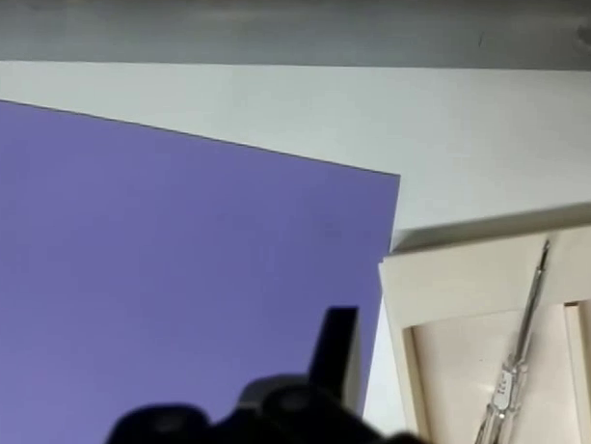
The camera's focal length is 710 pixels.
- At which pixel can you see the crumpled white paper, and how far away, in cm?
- Can't see any crumpled white paper
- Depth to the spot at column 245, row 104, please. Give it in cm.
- 37.5 centimetres
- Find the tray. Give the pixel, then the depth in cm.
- column 466, row 283, 33.2 centimetres
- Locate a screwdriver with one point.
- column 506, row 393
